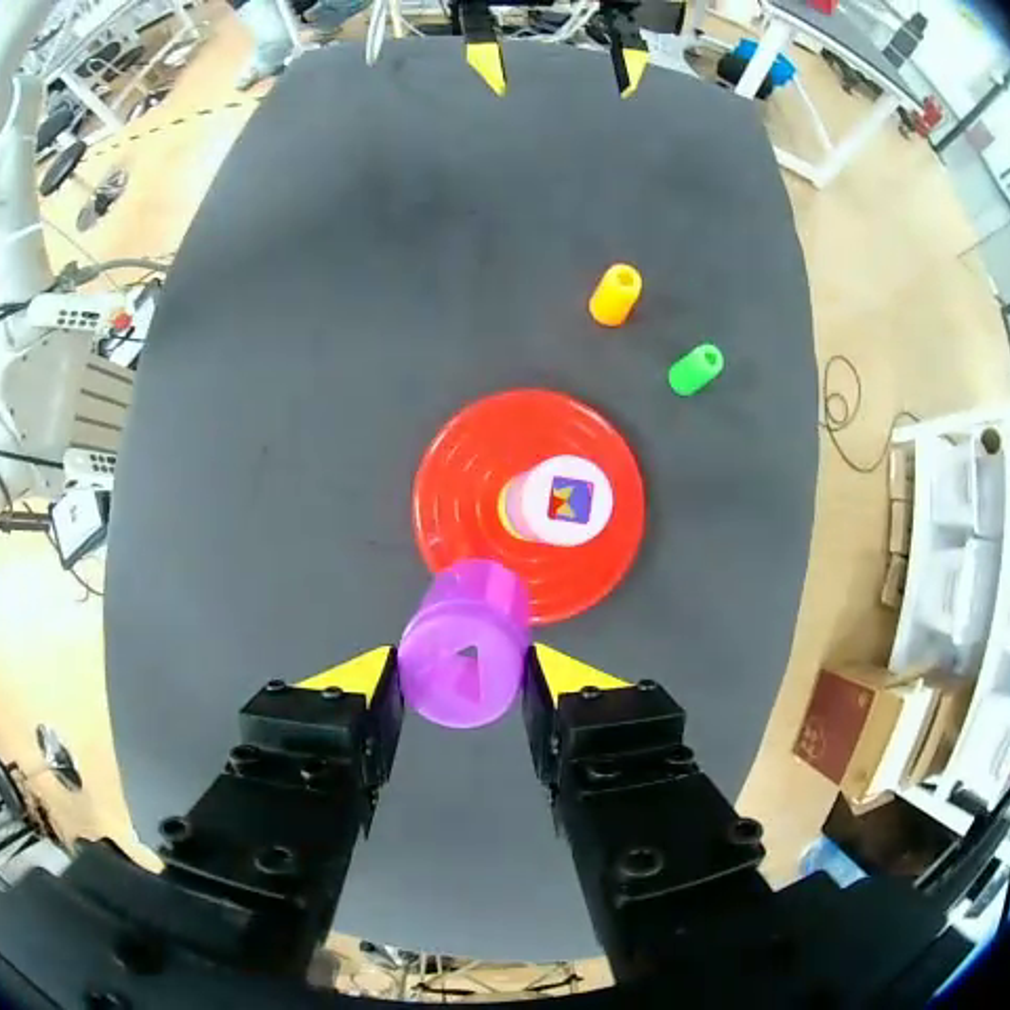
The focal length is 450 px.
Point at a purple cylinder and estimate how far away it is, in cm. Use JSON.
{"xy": [468, 636], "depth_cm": 10.7}
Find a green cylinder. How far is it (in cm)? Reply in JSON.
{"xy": [697, 369], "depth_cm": 29.6}
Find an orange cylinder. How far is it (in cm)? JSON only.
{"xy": [617, 293], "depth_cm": 29.5}
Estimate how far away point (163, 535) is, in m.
0.348
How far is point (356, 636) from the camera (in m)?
0.335
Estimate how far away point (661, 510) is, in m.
0.328
